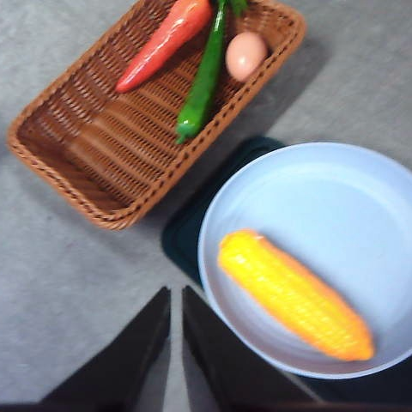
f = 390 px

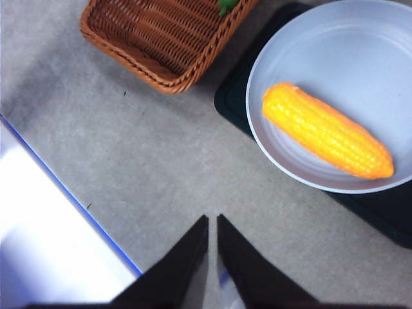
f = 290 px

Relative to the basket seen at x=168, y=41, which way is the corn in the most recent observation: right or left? right
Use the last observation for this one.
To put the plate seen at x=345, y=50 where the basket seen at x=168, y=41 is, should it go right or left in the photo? left
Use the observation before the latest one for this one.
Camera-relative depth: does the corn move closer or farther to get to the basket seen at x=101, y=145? farther
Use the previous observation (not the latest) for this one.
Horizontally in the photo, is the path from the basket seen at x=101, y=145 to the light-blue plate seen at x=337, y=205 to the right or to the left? right
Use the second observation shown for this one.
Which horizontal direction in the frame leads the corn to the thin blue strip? left
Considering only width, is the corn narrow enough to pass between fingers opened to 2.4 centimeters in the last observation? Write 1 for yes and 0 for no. 0
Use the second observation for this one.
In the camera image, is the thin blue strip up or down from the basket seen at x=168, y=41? down
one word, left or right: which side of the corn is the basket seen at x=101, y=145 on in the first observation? left
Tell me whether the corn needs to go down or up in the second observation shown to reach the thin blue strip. down
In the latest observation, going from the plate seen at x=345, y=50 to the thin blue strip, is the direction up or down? down
